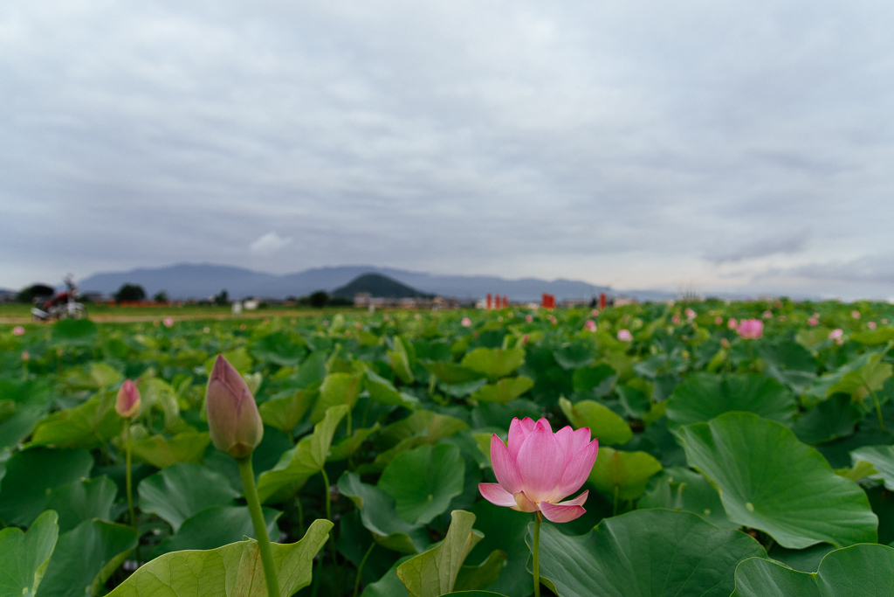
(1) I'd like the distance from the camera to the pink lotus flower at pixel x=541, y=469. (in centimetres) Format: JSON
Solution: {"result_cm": 76.4}
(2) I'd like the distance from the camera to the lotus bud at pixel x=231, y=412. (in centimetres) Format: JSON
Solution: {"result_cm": 69.6}
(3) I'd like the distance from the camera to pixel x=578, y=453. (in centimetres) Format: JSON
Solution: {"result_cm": 76.7}
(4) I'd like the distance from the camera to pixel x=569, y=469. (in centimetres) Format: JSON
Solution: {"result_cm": 76.5}
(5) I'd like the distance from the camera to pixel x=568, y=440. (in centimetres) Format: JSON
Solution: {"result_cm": 77.8}
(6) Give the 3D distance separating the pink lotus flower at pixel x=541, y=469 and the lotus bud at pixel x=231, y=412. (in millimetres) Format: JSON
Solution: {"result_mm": 421}
